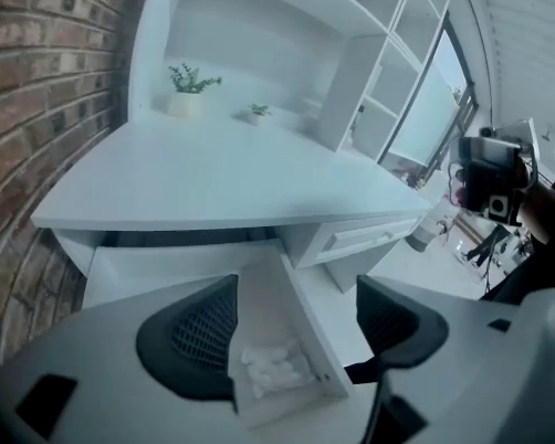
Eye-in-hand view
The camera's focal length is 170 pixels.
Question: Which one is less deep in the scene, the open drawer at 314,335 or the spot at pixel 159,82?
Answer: the open drawer at 314,335

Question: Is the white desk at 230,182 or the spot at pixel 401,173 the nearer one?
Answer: the white desk at 230,182

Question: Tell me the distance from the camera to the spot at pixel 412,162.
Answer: 199 centimetres

